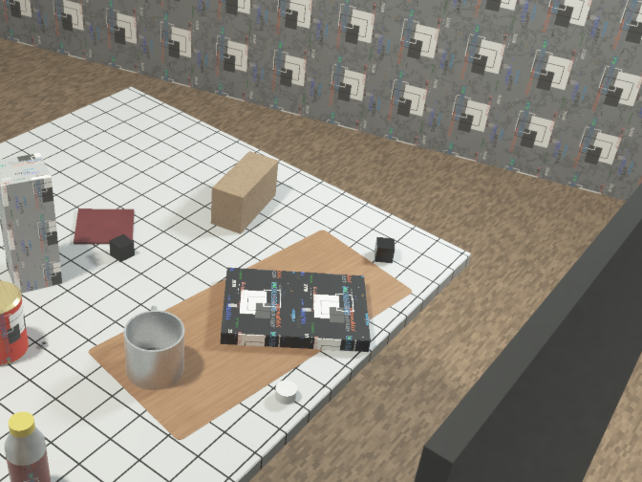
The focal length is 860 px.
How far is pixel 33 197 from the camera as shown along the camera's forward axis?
133.5 cm

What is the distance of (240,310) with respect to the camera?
1.42 metres

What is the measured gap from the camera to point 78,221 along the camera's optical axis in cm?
159.0

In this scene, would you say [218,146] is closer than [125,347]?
No

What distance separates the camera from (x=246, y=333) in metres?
1.37

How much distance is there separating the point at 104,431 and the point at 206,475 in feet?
0.54

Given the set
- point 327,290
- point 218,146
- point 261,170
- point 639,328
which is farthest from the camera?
point 218,146

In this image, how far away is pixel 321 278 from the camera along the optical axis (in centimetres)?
150.0

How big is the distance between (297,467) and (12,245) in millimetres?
1246

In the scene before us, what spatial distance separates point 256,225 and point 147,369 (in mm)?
456

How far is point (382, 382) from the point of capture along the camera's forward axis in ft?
8.71

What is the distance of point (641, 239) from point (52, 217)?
36.43 inches

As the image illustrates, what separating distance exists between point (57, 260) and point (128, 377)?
25.6cm

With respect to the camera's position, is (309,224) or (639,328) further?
(309,224)

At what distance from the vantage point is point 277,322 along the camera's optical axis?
4.595ft

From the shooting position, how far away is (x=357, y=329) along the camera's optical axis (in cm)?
140.7

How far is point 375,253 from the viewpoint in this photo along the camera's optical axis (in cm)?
158.5

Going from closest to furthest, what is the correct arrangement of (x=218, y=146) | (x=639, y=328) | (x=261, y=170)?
(x=639, y=328) → (x=261, y=170) → (x=218, y=146)

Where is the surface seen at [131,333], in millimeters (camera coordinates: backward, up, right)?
(-1305, -139, -286)

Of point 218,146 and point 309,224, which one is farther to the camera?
point 218,146

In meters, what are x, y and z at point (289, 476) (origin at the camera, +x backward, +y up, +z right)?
(-2.340, -0.639, -0.084)

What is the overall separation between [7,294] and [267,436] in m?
0.43

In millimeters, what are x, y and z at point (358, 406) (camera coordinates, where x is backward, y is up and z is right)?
(-2563, -493, 112)
